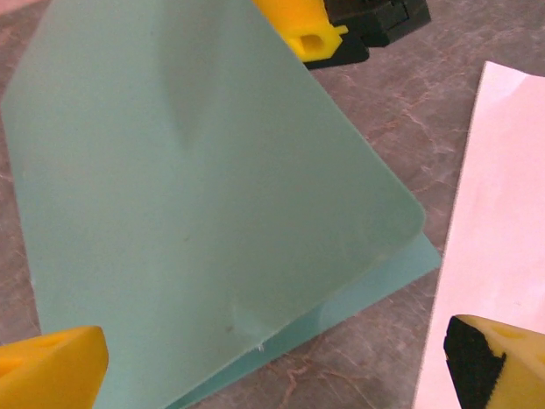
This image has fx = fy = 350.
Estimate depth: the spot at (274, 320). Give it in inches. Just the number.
4.0

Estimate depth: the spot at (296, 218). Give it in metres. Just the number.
0.101

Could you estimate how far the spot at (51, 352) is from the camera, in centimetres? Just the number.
7.4

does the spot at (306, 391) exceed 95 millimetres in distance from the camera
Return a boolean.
true

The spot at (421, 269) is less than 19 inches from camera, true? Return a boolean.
true

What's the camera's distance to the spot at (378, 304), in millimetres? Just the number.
214

